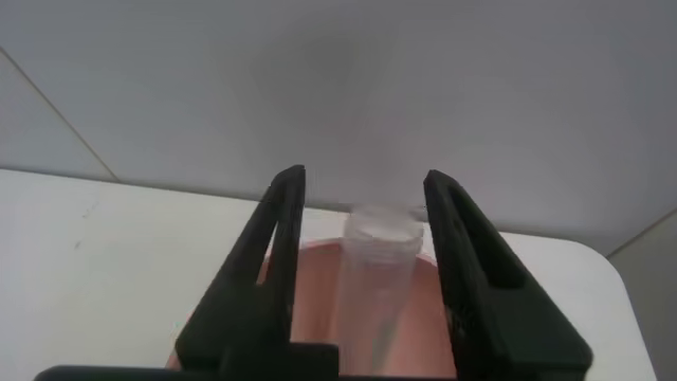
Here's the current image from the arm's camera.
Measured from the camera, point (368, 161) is 22 centimetres away.
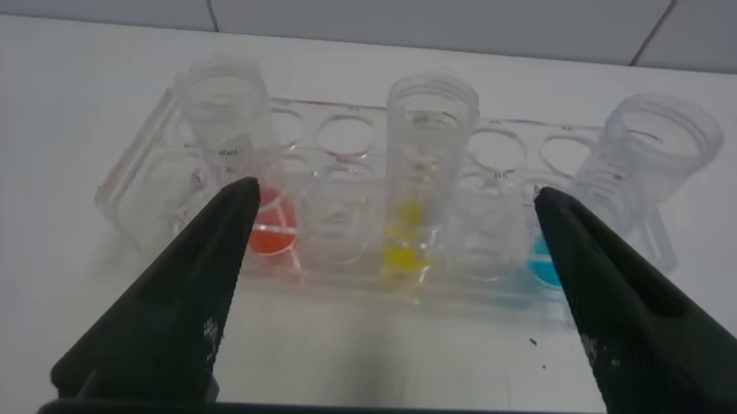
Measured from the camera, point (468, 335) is 20 centimetres away.
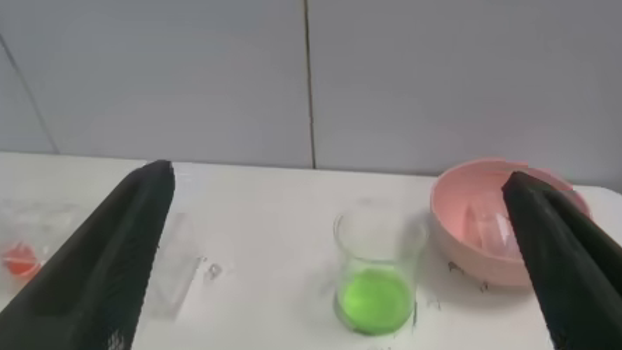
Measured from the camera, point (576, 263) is 9 centimetres away.
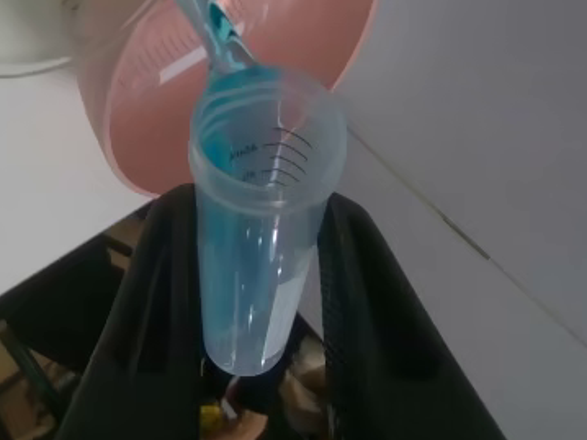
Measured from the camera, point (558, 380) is 42 centimetres away.
